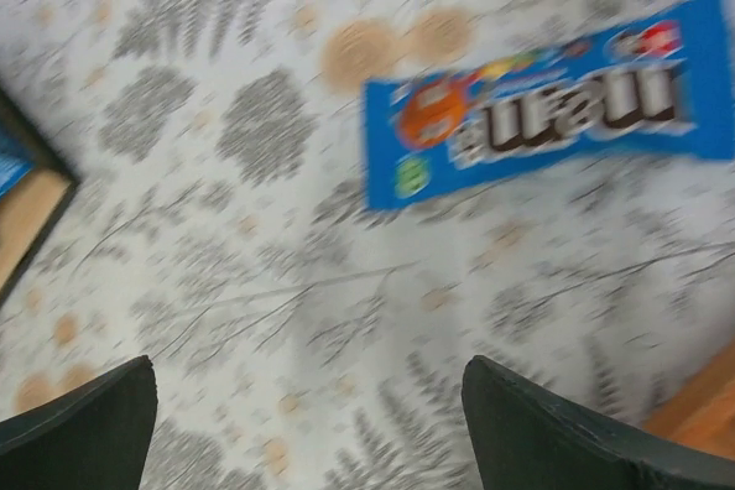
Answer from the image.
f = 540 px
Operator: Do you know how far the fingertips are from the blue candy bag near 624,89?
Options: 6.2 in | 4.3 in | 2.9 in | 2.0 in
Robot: 6.2 in
